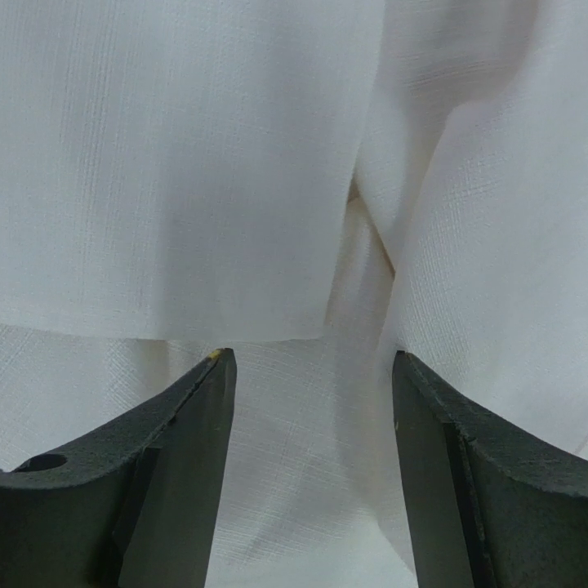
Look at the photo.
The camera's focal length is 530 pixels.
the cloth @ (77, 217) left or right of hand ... left
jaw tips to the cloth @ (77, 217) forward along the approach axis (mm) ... 41
